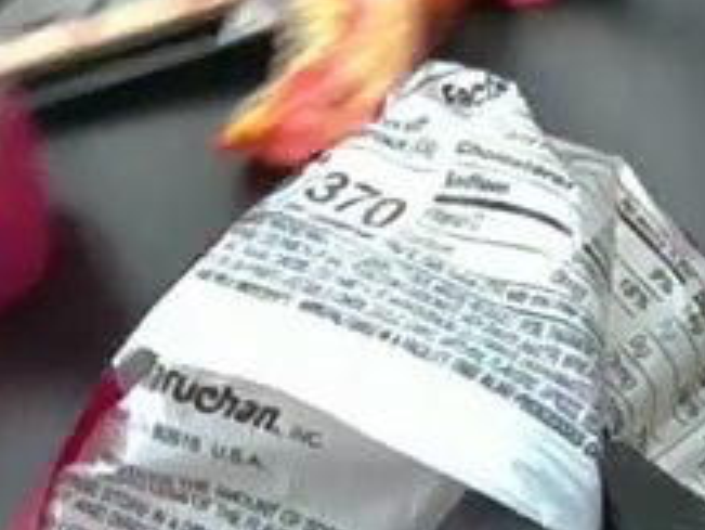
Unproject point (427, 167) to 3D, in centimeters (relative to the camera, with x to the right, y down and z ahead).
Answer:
(0.9, -1.1, 12.2)

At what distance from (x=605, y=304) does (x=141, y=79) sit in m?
0.629

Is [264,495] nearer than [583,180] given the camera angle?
Yes

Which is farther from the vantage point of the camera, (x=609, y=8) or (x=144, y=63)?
(x=144, y=63)

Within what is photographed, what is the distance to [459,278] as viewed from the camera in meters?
0.108

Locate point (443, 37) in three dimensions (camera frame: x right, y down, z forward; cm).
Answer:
(5.4, -13.0, 60.9)

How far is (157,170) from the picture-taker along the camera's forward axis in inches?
24.07

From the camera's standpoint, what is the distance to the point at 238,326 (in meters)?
0.105

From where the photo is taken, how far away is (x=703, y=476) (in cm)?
11.6

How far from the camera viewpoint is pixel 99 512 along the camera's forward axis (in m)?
0.106

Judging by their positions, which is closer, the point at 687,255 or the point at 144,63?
the point at 687,255

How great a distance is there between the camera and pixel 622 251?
125mm

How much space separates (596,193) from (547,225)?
1.2 centimetres

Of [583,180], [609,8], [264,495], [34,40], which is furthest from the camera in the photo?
[34,40]

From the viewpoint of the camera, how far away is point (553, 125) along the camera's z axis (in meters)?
0.506

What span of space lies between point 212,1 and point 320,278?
0.682 metres

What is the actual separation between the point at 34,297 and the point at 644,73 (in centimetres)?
32.7

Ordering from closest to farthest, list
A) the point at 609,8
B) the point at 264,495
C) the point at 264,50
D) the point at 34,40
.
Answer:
the point at 264,495 < the point at 609,8 < the point at 264,50 < the point at 34,40

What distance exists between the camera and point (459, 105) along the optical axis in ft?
0.428

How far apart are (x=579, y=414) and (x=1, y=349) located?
471mm

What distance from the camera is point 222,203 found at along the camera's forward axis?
561mm

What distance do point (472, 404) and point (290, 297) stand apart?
0.92 inches

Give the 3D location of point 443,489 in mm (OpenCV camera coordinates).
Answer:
(8, 20, 92)
